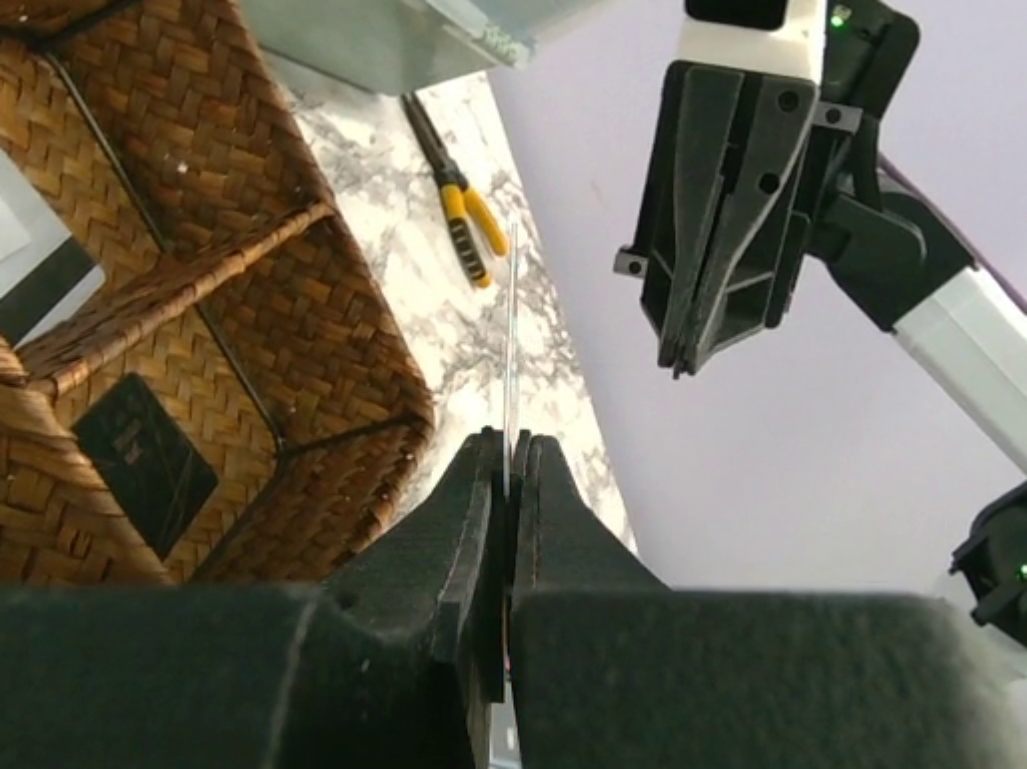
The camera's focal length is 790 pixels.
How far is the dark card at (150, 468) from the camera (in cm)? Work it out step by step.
True size: about 5.2 cm
Edge pixels: (100, 402), (190, 520)
Size in pixels = sqrt((190 - 100)^2 + (520 - 402)^2) = 148 px
Depth = focal length * true size / size in pixels = 790 * 5.2 / 148 = 27.8 cm
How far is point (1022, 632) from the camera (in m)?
0.445
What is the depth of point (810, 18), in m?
0.304
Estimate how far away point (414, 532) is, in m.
0.093
